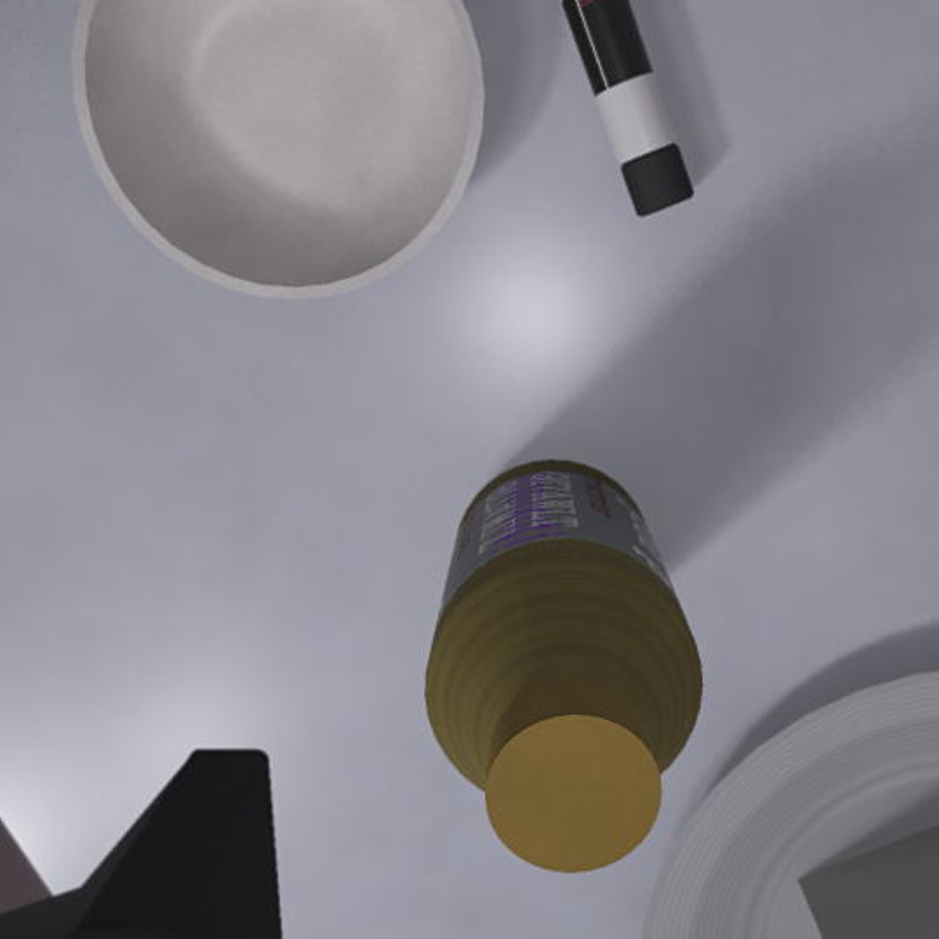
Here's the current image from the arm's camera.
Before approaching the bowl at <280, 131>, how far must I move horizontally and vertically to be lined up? 0.082 m left, 0.087 m up.
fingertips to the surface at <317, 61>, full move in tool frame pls 0.072 m left, 0.104 m up, 0.177 m forward.
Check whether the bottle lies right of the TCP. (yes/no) No.
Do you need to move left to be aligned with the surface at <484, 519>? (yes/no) Yes.
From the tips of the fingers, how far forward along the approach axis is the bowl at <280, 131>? 0.176 m.
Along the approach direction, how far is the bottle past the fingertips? 0.070 m.
